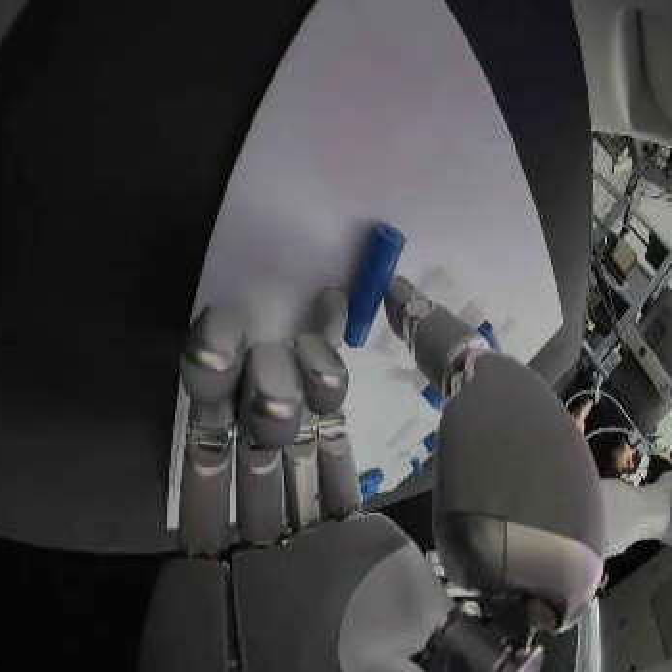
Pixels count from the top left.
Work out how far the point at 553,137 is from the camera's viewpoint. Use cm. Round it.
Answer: 10 centimetres
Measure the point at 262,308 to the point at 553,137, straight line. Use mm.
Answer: 179 millimetres
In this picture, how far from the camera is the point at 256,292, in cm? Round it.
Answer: 11 centimetres
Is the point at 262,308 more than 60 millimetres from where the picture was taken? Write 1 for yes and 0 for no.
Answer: 1
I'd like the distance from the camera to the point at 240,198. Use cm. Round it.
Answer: 9 centimetres
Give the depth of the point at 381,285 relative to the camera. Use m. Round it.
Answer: 0.12 metres
